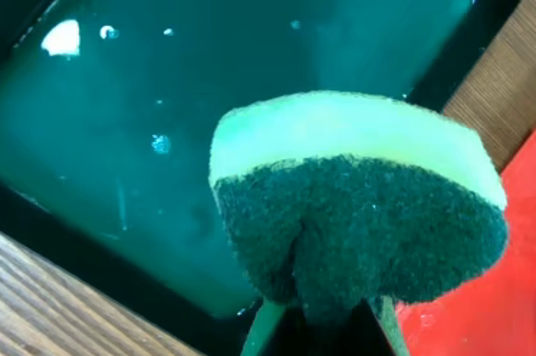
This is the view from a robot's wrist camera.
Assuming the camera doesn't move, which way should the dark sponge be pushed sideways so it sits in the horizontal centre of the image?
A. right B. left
B.
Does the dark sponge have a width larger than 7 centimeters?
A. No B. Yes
A.
